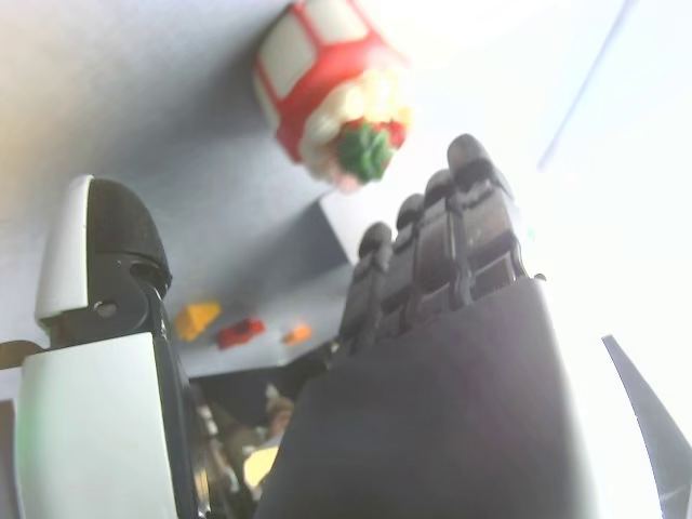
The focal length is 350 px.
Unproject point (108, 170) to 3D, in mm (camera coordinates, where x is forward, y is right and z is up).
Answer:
(162, -120, 49)

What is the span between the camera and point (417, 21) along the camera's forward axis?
17.6cm

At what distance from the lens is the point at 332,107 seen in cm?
12.7

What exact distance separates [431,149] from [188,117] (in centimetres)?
16.3

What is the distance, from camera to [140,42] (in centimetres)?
12.4

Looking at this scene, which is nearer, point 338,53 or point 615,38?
point 338,53

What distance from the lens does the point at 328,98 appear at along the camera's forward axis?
0.127 metres

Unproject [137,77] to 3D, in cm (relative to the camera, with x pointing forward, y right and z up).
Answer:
(13.3, -8.8, 7.6)

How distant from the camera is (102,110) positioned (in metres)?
0.137

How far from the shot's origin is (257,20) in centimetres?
13.7

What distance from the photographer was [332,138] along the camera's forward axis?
13.5 cm

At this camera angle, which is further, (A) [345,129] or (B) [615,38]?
(B) [615,38]

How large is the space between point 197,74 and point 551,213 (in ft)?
0.723

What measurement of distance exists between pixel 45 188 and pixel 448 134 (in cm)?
23.7

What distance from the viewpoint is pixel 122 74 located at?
0.424ft

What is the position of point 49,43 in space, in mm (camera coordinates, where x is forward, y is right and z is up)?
(110, -103, 75)

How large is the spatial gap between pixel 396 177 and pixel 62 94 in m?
0.187

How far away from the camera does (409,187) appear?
0.256 meters

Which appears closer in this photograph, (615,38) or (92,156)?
(92,156)

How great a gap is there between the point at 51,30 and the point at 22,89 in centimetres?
2.5
